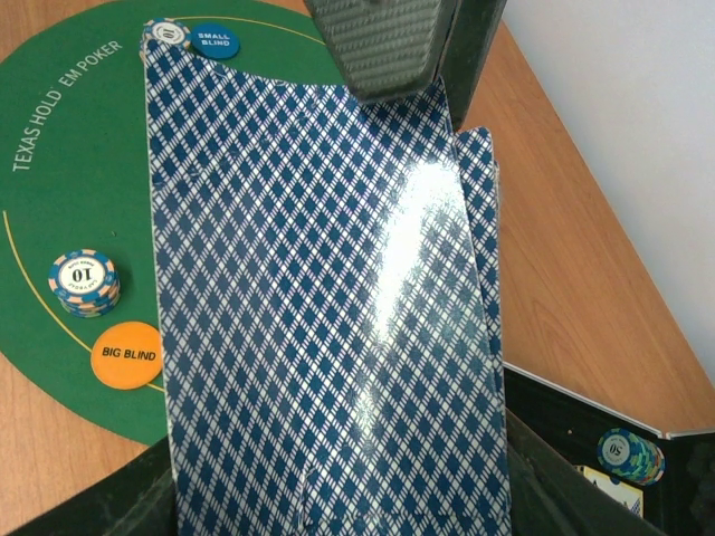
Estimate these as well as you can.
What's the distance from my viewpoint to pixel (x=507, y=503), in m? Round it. 0.07 meters
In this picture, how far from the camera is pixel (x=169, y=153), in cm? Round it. 7 centimeters
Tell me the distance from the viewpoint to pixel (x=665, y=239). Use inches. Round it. 21 inches
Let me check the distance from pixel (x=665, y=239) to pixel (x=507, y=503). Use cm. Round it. 60 centimeters
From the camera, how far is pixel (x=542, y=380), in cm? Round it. 39 centimeters
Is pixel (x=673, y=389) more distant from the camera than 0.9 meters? No
